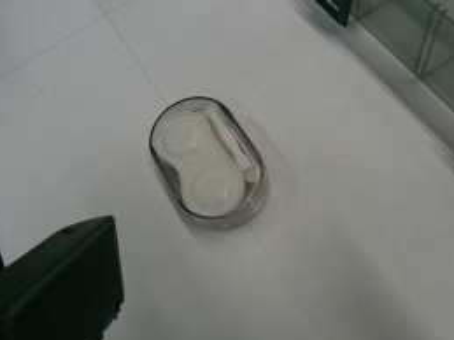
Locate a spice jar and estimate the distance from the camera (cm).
I'd need a view that shows the spice jar, and this one doesn't.

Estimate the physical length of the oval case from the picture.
That's around 6.4 cm.

